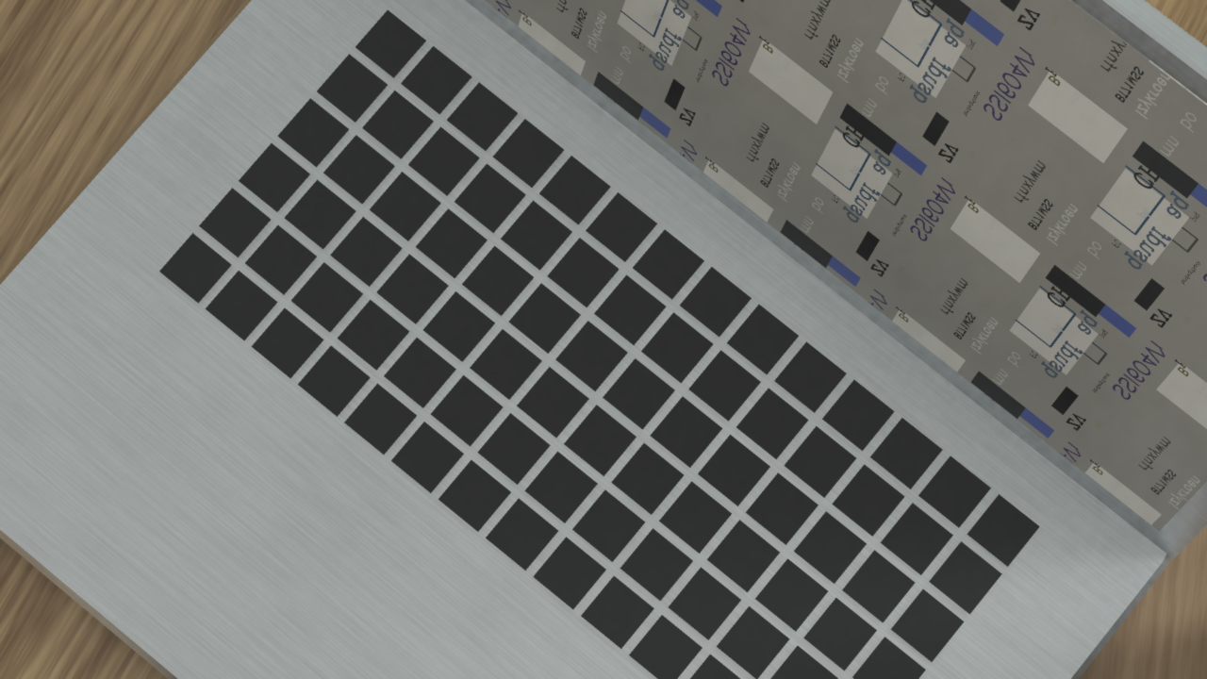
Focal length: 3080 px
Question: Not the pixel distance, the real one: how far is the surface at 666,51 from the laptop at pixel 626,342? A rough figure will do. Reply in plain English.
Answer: The segment joining the surface at 666,51 and the laptop at pixel 626,342 has a length of 95 mm.

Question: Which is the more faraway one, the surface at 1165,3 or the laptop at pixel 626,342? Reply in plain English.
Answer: Of the surface at 1165,3 and the laptop at pixel 626,342, the one farther from the camera is the surface at 1165,3.

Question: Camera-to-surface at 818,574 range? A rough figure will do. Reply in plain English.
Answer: Looking through the camera, the surface at 818,574 is about 947 mm away.

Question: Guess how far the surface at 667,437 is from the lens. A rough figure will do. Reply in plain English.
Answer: The depth of the surface at 667,437 is 955 mm.

